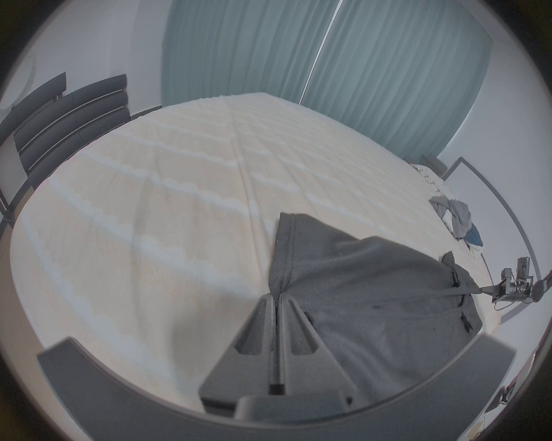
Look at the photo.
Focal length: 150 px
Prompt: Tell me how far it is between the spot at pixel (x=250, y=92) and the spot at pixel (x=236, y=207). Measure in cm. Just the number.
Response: 159

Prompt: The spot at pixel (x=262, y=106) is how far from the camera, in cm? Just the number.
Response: 54

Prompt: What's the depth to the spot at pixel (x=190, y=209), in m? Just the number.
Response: 0.14

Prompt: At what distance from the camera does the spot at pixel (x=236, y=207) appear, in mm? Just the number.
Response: 158

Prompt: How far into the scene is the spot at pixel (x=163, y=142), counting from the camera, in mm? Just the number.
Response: 202

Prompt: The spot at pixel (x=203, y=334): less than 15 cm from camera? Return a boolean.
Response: true

